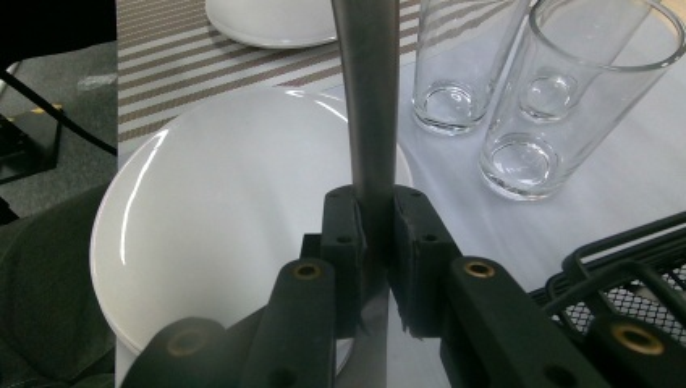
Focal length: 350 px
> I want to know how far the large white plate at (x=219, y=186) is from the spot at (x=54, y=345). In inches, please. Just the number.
9.2
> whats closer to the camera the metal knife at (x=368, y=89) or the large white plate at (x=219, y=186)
metal knife
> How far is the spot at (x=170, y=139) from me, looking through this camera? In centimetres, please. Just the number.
25.9
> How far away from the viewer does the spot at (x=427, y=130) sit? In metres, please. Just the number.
0.268
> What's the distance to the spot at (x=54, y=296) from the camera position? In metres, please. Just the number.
0.323
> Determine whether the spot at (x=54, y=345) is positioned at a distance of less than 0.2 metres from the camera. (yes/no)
No.
